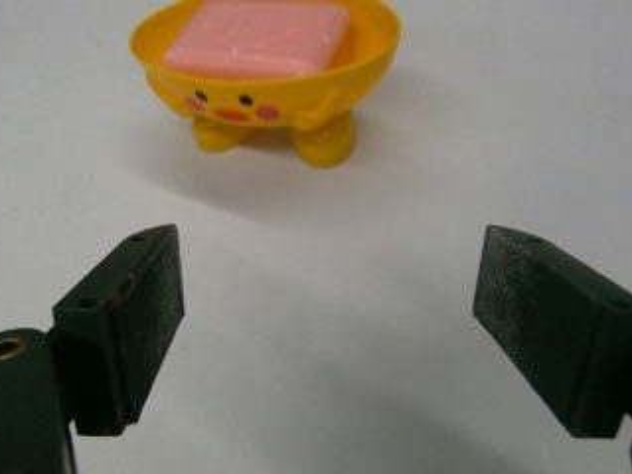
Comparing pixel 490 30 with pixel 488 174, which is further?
pixel 490 30

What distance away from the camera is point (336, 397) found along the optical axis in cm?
15.1

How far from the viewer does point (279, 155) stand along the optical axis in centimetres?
22.0

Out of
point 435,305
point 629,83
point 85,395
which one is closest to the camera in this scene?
point 85,395

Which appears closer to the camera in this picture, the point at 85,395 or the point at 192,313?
the point at 85,395

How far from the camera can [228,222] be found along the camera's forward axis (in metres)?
0.20

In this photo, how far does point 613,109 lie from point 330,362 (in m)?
0.18

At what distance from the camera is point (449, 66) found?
0.24 meters

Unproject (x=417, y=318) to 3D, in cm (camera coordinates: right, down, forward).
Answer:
(3.8, 3.1, 16.3)

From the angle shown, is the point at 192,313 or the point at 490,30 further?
the point at 490,30

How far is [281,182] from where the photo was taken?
0.21m

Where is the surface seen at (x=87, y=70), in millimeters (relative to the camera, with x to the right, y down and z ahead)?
(-162, -119, 295)

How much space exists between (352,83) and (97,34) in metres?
0.26

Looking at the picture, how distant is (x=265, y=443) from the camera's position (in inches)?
5.75

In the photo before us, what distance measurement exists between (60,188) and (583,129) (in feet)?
0.88

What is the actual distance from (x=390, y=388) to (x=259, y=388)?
4.7cm

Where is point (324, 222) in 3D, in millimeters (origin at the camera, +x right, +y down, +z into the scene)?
(4, -7, 193)

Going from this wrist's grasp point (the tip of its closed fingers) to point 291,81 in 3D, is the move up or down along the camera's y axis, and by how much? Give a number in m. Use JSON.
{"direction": "up", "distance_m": 0.065}

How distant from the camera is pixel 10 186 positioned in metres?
0.24

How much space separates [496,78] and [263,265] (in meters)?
0.16

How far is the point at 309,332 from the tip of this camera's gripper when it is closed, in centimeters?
6.2

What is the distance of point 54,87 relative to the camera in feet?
0.95

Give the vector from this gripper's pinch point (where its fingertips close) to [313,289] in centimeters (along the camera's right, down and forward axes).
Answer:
(-0.4, 1.5, 6.3)

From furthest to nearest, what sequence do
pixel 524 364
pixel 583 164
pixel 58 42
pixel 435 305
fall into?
pixel 58 42, pixel 583 164, pixel 435 305, pixel 524 364

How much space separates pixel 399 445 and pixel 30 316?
0.17 m

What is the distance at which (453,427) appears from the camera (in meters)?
0.14

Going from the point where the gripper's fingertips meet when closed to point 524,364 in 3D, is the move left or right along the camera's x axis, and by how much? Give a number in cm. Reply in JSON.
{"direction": "right", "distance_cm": 3.9}
